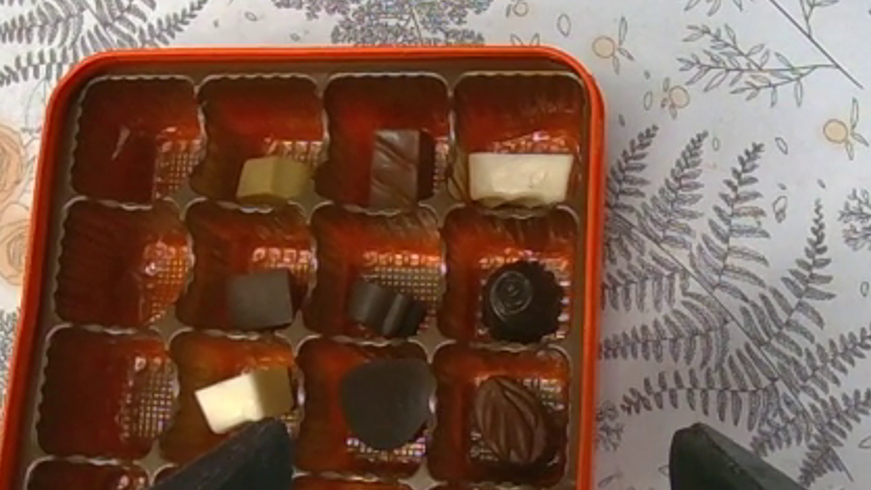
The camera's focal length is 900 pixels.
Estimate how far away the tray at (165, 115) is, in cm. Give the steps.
True size ≈ 18.6 cm
Opposite edges: (23, 306), (593, 362)
Apparent size = √((593 − 23)² + (362 − 306)²) = 573 px
Depth = focal length × true size ÷ apparent size = 900 × 18.6 ÷ 573 = 29.2 cm
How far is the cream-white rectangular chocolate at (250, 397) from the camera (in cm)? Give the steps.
True size ≈ 3.0 cm
Opposite edges: (202, 412), (290, 386)
Apparent size = √((290 − 202)² + (412 − 386)²) = 92 px
Depth = focal length × true size ÷ apparent size = 900 × 3.0 ÷ 92 = 29.3 cm
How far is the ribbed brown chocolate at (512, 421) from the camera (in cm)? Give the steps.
True size ≈ 3.3 cm
Opposite edges: (480, 384), (545, 459)
Apparent size = √((545 − 480)² + (459 − 384)²) = 99 px
Depth = focal length × true size ÷ apparent size = 900 × 3.3 ÷ 99 = 30.0 cm
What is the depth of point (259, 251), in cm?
32.9
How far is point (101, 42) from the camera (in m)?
0.368
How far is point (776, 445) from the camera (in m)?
0.305
